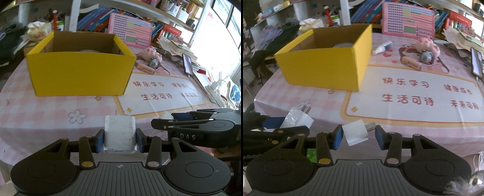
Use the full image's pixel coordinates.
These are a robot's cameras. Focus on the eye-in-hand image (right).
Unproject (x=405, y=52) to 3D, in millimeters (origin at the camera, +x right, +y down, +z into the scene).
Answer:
(172, -185, 431)

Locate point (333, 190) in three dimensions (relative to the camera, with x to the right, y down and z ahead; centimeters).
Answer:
(-1.2, 3.8, 3.6)

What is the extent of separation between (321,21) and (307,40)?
26.6cm

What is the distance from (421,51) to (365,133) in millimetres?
429

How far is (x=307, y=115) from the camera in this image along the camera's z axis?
15.3 cm

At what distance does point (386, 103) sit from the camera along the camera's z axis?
0.860 feet

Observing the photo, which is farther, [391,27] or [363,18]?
[363,18]

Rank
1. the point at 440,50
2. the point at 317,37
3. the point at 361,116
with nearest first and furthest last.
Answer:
the point at 361,116 → the point at 317,37 → the point at 440,50

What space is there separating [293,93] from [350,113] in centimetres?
19.1

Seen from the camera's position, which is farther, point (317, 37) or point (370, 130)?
point (317, 37)

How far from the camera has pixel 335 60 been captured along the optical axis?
0.740 ft

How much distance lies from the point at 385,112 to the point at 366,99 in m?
0.057

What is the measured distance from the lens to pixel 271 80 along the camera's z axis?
356 millimetres

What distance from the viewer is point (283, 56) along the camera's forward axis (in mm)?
237

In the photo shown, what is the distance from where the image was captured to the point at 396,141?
7.9 cm

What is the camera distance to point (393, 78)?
0.322m

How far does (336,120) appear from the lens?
238 mm
